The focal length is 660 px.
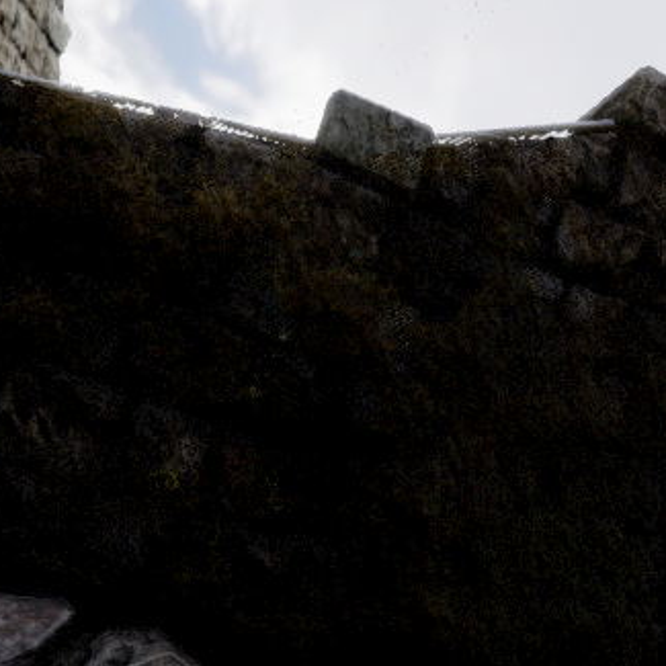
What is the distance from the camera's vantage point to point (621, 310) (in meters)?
3.47

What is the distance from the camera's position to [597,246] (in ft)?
11.4

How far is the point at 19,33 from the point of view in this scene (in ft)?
25.0

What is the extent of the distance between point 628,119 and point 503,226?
97 cm

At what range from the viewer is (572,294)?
11.3ft

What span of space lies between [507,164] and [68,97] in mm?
2095

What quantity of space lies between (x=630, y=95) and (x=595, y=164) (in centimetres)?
46

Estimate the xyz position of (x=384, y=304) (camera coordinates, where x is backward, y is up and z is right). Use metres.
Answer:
(-3.31, 0.14, 0.28)

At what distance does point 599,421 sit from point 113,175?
2.69 meters

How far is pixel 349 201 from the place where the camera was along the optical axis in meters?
3.37

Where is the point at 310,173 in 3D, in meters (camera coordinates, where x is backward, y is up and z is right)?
(-3.37, 0.78, -0.08)

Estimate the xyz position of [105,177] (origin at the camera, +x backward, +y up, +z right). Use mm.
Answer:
(-3168, 675, -970)

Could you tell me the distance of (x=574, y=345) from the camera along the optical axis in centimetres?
341

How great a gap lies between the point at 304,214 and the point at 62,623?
207cm

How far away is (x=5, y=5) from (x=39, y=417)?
222 inches

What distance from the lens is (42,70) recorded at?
842 cm

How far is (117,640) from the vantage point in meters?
2.77

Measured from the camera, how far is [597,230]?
3.48 m
